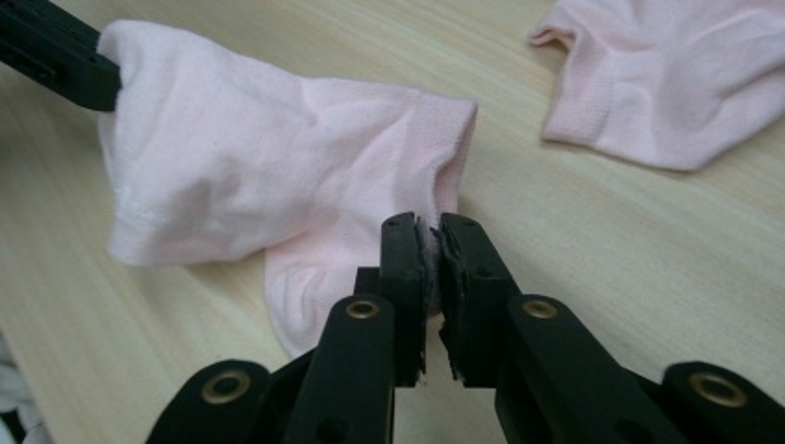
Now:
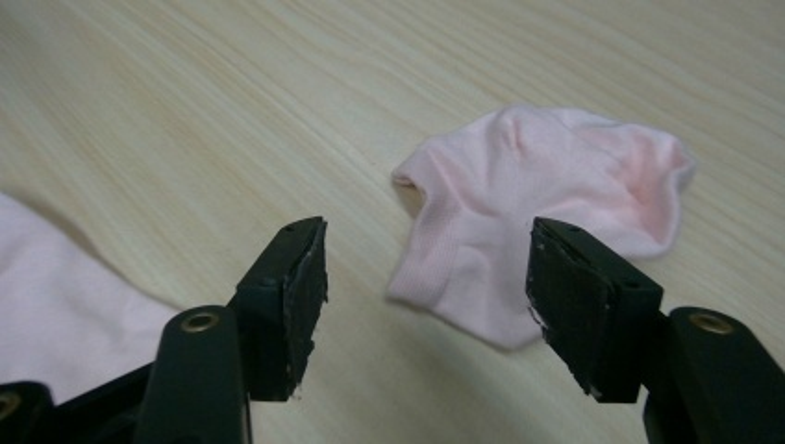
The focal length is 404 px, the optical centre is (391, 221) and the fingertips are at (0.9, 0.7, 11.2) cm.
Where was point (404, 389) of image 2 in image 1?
[576, 220]
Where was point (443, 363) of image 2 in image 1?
[613, 195]
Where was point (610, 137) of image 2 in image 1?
out of view
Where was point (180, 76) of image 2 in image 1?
out of view
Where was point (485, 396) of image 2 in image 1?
[666, 218]
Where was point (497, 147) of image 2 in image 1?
out of view
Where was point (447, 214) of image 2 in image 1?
[596, 56]
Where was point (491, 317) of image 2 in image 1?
[660, 143]
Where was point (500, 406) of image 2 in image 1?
[685, 225]
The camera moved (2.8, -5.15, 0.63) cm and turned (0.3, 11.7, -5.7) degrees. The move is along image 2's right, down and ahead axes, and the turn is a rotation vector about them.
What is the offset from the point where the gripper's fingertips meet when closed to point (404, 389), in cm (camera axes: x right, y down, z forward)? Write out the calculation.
Same point in image 1: (576, 220)
Lens distortion: small
With the camera's turn undone = (576, 220) rotated by (-0.3, -11.7, 5.7) degrees = (483, 235)
Parallax in y = 235 - 389 = -154 px
Pixels from centre = 235 - 221 = 14 px
Depth = (focal length * move down - pixels from centre * move ahead) / parallax = (404 * (-5.15) - 14 * 0.63) / (-154) = (-2080.6 - 8.82) / (-154) = -2089.42 / (-154) = 13.6 cm
Right of the camera = (x - centre x) * depth / focal length = (404 - 391) * 13.6 / 404 = 0.4 cm
Down from the camera = (y - centre y) * depth / focal length = (389 - 221) * 13.6 / 404 = 5.7 cm
Offset = (right, down, depth) - fingertips = (0.4, 5.7, 13.6) - (0.9, 0.7, 11.2) = (-0.5, 5.0, 2.4) cm
Would closing now pinch that exact spot? no
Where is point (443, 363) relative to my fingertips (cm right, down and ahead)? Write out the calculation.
Same point in image 1: (613, 195)
Lens distortion: small
With the camera's turn undone = (613, 195) rotated by (-0.3, -11.7, 5.7) degrees = (516, 216)
Parallax in y = 216 - 363 = -147 px
Pixels from centre = 216 - 221 = -5 px
Depth = (focal length * move down - pixels from centre * move ahead) / parallax = (404 * (-5.15) - (-5) * 0.63) / (-147) = (-2080.6 - (-3.15)) / (-147) = -2077.45 / (-147) = 14.1 cm
Right of the camera = (x - centre x) * depth / focal length = (443 - 391) * 14.1 / 404 = 1.8 cm
Down from the camera = (y - centre y) * depth / focal length = (363 - 221) * 14.1 / 404 = 5.0 cm
Offset = (right, down, depth) - fingertips = (1.8, 5.0, 14.1) - (0.9, 0.7, 11.2) = (0.9, 4.3, 2.9) cm
Would closing now pinch that exact spot? no
